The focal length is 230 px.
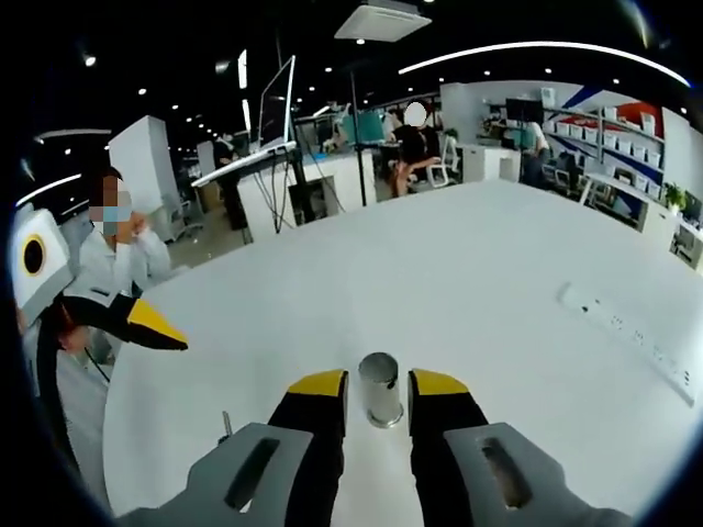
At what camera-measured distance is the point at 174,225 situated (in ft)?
9.535

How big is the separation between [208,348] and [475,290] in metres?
0.303

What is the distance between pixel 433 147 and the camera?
1.923 metres

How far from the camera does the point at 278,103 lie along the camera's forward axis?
46.6 cm

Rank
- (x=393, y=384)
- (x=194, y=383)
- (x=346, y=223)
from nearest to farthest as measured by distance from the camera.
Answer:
(x=393, y=384)
(x=194, y=383)
(x=346, y=223)

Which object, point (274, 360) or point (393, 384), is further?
point (274, 360)

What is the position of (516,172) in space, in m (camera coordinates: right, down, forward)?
(2.290, -1.443, 2.789)

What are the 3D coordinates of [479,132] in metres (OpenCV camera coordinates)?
(2.384, -2.858, 3.880)

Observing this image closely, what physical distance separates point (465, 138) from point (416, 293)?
5.294 meters

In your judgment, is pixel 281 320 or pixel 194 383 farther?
pixel 281 320

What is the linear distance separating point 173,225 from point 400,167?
3736 millimetres

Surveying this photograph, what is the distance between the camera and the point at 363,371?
104 millimetres

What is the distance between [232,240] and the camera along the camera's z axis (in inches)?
97.16

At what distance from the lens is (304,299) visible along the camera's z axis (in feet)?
0.852

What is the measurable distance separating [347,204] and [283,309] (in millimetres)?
1810

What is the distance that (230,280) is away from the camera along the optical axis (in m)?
0.315

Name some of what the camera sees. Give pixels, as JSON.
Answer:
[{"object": "white power strip", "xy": [626, 331]}]

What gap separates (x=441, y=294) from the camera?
0.242 m
